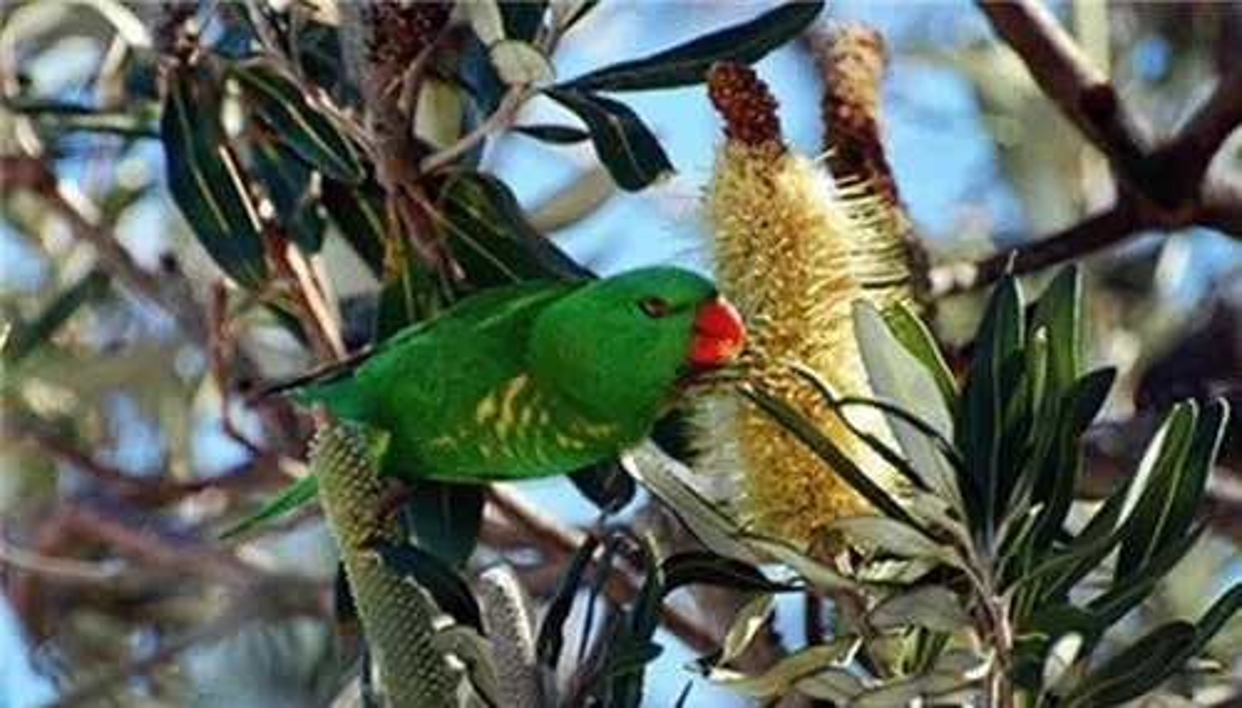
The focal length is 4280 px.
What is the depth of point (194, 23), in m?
1.917
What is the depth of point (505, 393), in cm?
153.1
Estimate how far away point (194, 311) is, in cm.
223.8
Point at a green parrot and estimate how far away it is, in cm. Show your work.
Position in the image: (522, 376)
Edge pixels: (224, 535), (736, 316)
Size in pixels = √((736 − 224)² + (535 − 316)²) = 557 px
Physical size ≈ 19.9 cm
Depth = focal length × physical size ÷ size in pixels = 4280 × 19.9 ÷ 557 = 152.9 cm
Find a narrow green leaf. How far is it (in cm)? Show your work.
Position in the image: (989, 403)
Edge pixels: (977, 530), (1004, 276)
Size in pixels = √((1004 − 977)² + (530 − 276)²) = 255 px
Physical size ≈ 8.4 cm
Depth = focal length × physical size ÷ size in pixels = 4280 × 8.4 ÷ 255 = 141.0 cm
